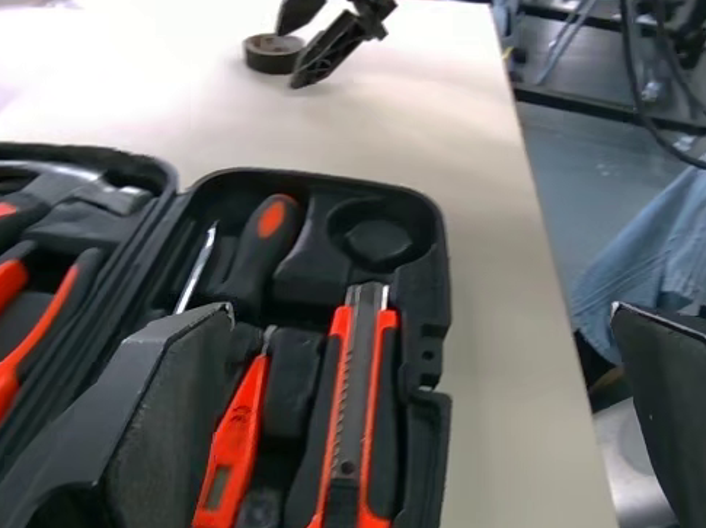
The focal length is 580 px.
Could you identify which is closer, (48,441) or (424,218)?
(48,441)

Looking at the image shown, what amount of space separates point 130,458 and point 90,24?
0.587 metres

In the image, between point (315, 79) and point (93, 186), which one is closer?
point (93, 186)

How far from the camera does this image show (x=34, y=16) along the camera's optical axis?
0.558 metres

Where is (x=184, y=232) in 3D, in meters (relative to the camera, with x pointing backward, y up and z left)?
(-0.300, 0.016, 0.087)

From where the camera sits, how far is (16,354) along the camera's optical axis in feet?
0.752

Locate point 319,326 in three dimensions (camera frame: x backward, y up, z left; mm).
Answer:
(-270, -30, 16)

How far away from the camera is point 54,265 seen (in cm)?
28.5

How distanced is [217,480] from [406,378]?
0.079m

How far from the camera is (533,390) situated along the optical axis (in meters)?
0.257

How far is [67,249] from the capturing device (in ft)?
0.936

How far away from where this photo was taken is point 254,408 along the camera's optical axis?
0.722 feet

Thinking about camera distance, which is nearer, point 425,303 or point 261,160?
point 425,303

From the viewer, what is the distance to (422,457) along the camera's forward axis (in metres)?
0.204

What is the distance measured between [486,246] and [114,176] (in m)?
0.220

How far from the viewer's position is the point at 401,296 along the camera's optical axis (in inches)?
10.54

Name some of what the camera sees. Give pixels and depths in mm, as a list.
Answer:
- case (392, 424): 215 mm
- roll (271, 53): 488 mm

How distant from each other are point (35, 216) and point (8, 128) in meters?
0.143
